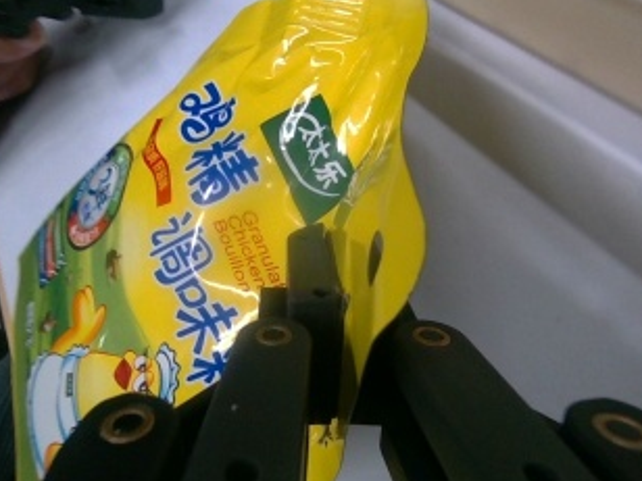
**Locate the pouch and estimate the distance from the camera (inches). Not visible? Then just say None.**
(184, 252), 5.5 inches

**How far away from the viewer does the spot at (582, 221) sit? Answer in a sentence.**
The depth is 4.9 inches.

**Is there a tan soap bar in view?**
no

